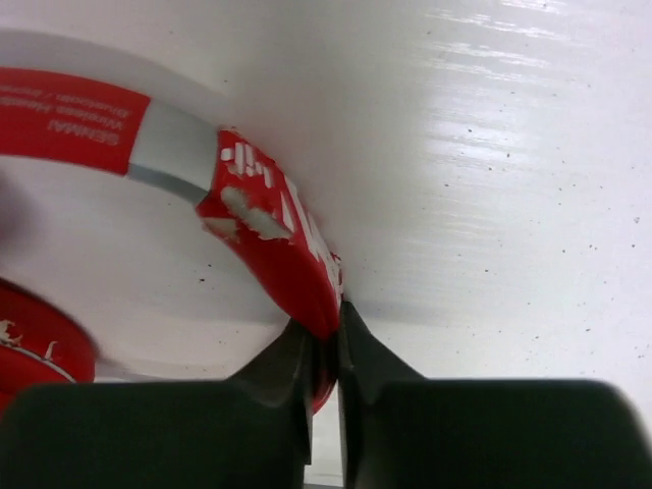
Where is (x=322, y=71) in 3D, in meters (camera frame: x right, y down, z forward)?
(-0.002, -0.038, 0.086)

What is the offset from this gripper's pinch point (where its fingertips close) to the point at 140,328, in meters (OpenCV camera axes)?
(-0.075, 0.010, 0.012)

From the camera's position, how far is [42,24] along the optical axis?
0.082 metres

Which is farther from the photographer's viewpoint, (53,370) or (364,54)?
(53,370)

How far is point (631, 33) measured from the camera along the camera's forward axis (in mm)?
77

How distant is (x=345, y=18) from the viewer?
0.078 metres

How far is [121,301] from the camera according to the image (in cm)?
14.8

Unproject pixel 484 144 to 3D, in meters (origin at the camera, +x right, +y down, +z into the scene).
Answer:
(0.036, -0.025, 0.096)

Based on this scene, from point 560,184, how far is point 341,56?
0.211 feet

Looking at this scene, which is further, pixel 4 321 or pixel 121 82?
pixel 4 321

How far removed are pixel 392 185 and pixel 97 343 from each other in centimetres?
14.6

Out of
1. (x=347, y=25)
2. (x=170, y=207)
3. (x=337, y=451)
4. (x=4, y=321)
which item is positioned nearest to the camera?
(x=347, y=25)

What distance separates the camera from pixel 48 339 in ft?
0.493

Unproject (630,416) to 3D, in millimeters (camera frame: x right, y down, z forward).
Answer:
(24, 13, 32)

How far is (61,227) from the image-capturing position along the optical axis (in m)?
0.123

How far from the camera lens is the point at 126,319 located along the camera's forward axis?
0.514 ft

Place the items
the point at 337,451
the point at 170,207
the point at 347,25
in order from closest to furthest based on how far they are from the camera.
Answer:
the point at 347,25 → the point at 170,207 → the point at 337,451

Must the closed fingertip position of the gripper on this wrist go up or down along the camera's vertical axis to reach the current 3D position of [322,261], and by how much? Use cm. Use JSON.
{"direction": "up", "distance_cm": 1.8}

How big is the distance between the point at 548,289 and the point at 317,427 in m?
0.146

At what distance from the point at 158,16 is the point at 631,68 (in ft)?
0.319

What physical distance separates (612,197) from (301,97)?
0.084 metres

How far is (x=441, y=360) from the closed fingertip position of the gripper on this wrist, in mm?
56

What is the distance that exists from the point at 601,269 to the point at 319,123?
9.8 cm

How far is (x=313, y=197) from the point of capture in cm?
11.0

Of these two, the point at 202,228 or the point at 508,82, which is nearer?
the point at 508,82

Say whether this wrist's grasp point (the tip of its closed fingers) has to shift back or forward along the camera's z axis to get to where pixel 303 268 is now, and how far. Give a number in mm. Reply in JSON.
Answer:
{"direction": "back", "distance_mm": 48}

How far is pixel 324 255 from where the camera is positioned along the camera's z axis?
4.41 inches
